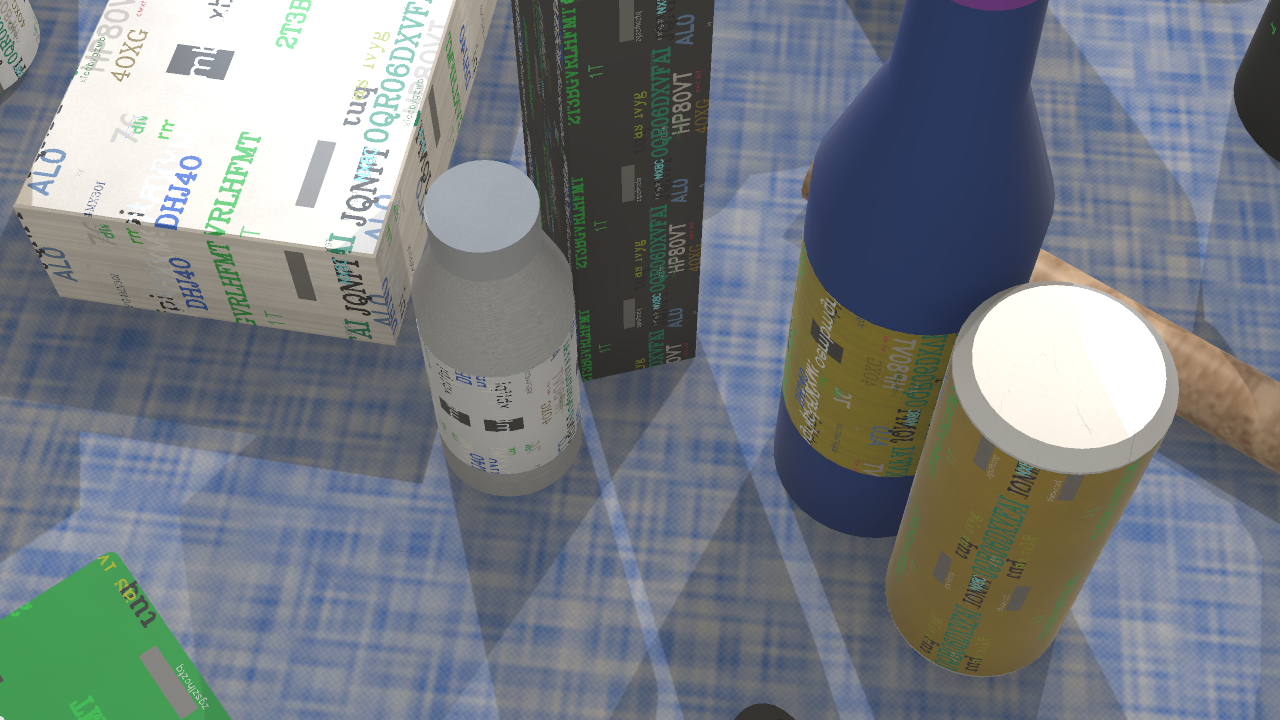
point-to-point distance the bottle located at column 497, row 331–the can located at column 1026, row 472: 14.6 cm
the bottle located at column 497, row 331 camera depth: 44.6 cm
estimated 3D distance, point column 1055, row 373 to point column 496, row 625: 19.4 cm
